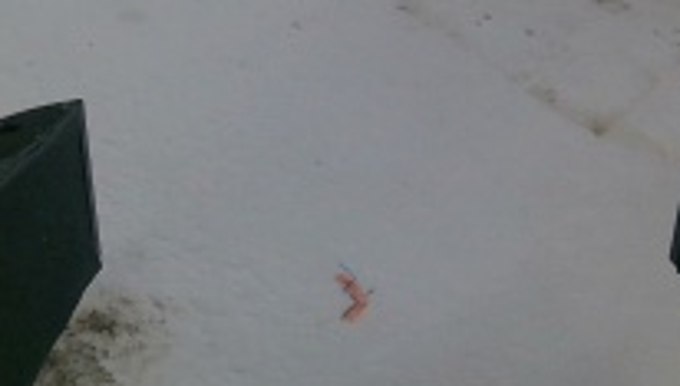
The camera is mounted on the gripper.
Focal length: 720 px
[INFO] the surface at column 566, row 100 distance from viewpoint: 206 mm
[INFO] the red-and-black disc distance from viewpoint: not in frame
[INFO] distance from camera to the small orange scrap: 149 mm
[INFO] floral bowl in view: no
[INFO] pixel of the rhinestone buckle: no rhinestone buckle visible
